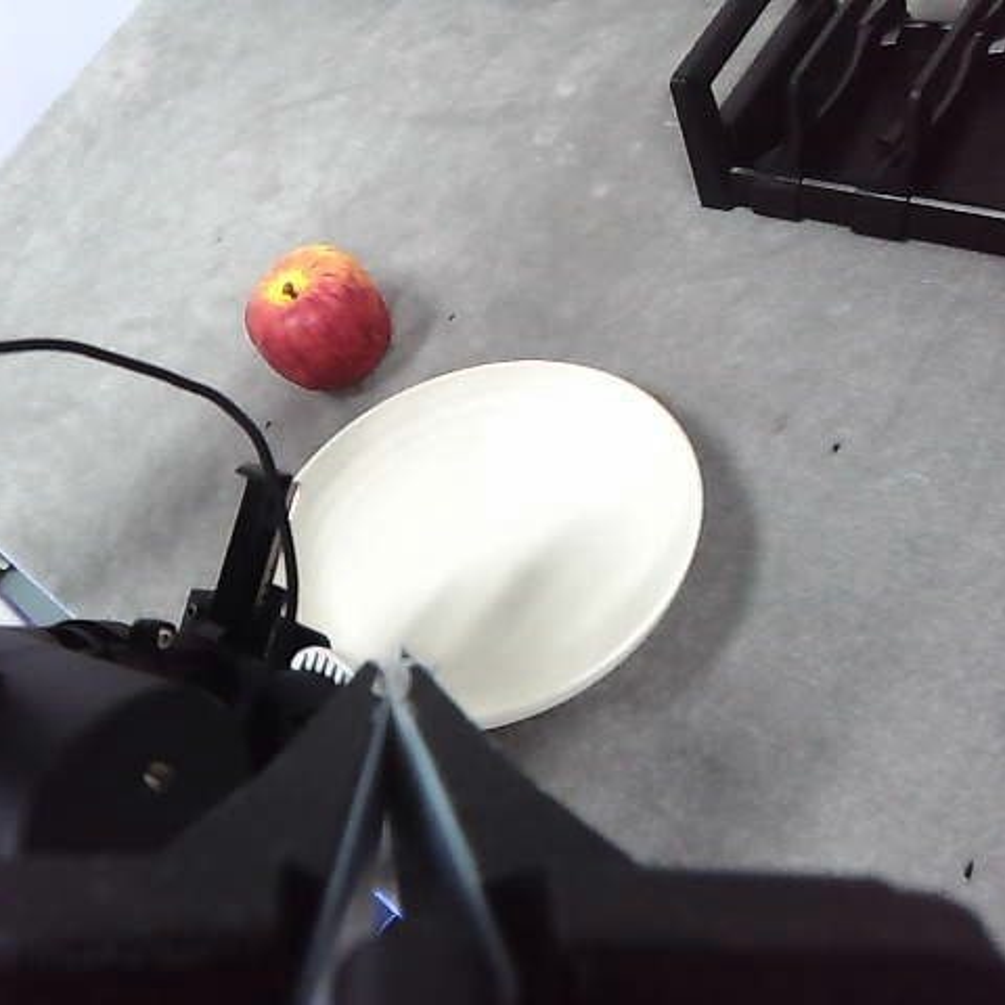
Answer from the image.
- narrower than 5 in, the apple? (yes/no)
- Yes.
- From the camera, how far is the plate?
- 17.3 in.
